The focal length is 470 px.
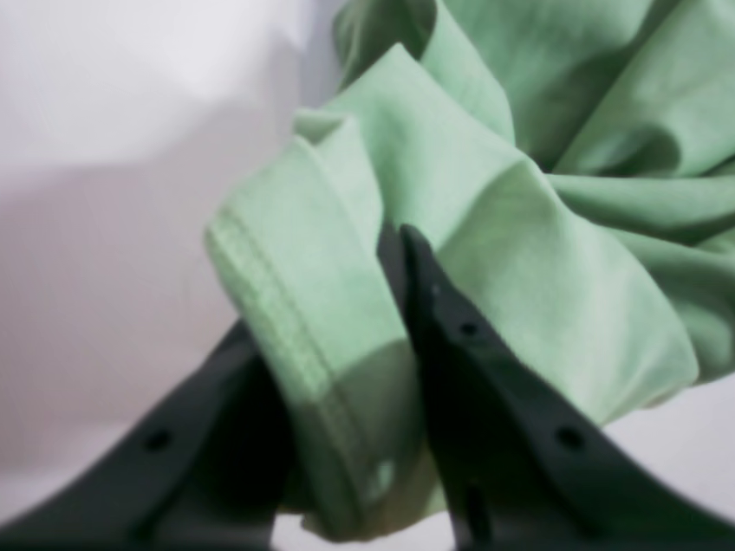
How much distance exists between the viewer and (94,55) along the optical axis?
6.86 inches

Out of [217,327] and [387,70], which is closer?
[387,70]

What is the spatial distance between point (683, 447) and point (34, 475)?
0.873ft

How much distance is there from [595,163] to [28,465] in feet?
0.813

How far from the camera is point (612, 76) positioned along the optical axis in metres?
0.146

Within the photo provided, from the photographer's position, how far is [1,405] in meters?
0.194

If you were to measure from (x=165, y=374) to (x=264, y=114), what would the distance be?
10.7 cm

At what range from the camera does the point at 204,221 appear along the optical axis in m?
0.176

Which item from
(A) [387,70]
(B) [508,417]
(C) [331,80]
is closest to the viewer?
(B) [508,417]

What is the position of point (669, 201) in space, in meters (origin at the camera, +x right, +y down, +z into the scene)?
(0.091, -0.022, 0.142)

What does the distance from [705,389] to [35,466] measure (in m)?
0.273

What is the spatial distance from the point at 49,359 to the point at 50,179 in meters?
0.072

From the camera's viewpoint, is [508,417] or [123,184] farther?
[123,184]

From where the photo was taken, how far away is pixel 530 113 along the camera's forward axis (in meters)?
0.150

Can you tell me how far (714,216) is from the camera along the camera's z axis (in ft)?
0.467

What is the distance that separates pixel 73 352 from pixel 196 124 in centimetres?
10.3

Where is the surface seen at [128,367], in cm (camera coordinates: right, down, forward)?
(-9.5, 3.7, 18.6)

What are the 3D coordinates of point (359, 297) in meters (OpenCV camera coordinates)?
(-0.001, 0.004, 0.086)

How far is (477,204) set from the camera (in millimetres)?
131

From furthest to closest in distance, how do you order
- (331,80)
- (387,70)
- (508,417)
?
(331,80)
(387,70)
(508,417)

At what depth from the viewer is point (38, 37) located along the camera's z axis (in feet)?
0.576

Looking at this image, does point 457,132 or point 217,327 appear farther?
point 217,327

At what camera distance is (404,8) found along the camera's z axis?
0.444 ft
